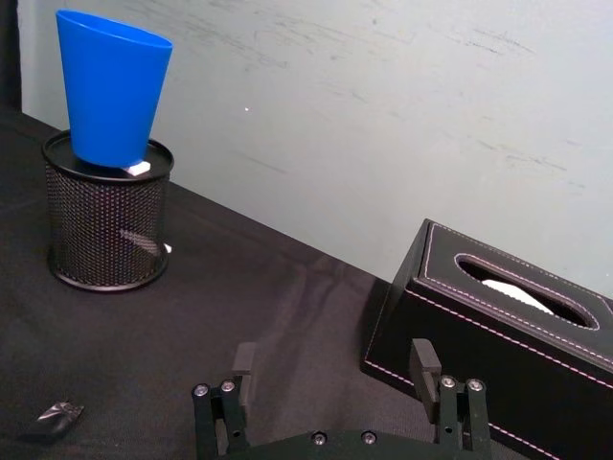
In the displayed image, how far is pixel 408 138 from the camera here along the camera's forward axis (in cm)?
64.7

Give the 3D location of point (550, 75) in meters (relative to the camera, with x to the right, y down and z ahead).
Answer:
(0.362, -0.230, 0.553)

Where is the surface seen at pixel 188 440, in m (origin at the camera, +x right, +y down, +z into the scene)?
(-0.066, 0.118, 0.211)

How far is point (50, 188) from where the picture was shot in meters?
0.250

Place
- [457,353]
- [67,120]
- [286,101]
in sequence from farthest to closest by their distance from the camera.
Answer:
1. [67,120]
2. [286,101]
3. [457,353]

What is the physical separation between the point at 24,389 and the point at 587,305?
1.329 ft

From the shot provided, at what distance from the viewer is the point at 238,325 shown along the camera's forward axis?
0.978 feet

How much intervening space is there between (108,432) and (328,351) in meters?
0.162

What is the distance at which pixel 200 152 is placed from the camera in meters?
0.786

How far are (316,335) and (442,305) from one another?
10.9 centimetres

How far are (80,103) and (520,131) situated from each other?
23.90 inches

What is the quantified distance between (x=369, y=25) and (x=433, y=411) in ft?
2.001

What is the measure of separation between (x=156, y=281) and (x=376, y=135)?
0.477 meters

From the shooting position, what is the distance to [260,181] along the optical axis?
2.521ft

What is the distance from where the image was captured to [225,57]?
27.21 inches

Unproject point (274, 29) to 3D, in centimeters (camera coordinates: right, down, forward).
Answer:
(-5.4, -34.7, 64.6)

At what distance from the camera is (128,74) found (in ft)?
0.697

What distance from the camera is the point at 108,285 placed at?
282 mm

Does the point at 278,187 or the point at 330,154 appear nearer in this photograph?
the point at 330,154

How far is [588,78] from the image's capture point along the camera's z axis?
541 millimetres

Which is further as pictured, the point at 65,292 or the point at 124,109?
the point at 65,292

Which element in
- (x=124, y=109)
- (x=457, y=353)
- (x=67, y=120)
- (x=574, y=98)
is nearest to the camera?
(x=124, y=109)

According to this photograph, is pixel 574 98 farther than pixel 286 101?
No
